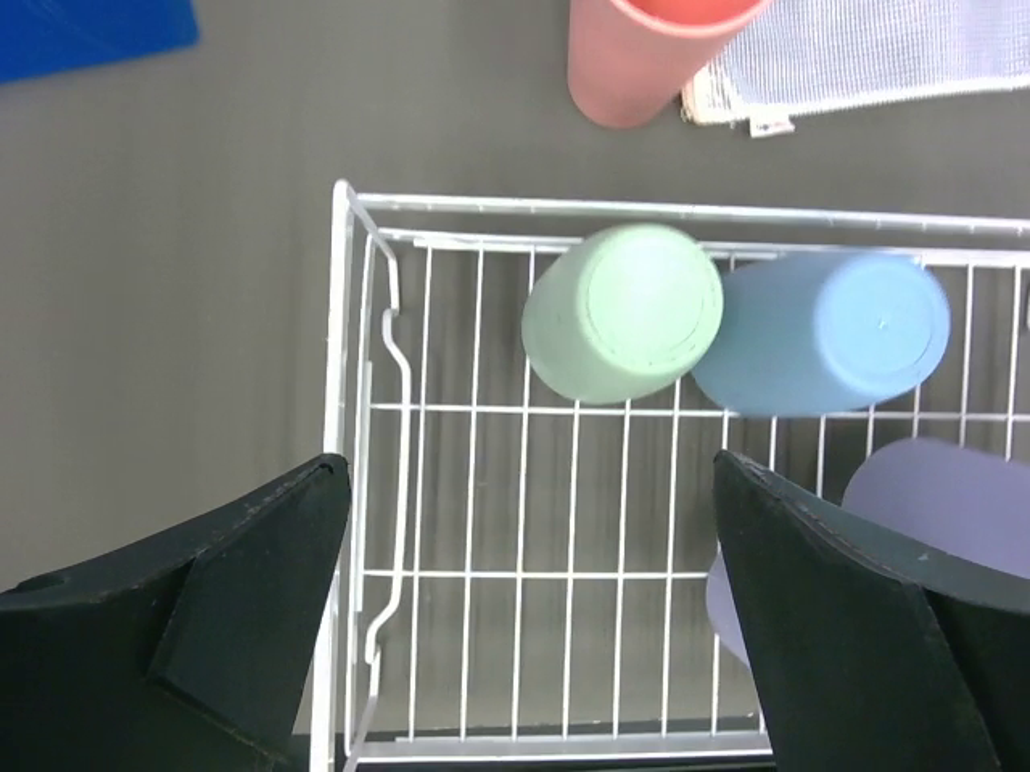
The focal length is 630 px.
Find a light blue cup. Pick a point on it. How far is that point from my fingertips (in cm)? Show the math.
Where the fingertips would meet: at (527, 468), depth ≈ 14.9 cm
Light blue cup: at (828, 330), depth ≈ 22.0 cm
Forward = object depth - fingertip depth = 22.0 - 14.9 = 7.1 cm
Right of the fingertips ≈ 10.6 cm
Down from the fingertips ≈ -3.9 cm
Total distance = √(forward² + right² + down²) = √(7.1² + 10.6² + (-3.9)²) = 13.3 cm
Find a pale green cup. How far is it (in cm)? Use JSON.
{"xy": [623, 314], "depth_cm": 21.5}
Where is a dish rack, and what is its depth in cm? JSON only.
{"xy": [517, 618], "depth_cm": 36.2}
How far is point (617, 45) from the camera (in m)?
0.266
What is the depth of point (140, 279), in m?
0.350
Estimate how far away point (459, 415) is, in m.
0.361
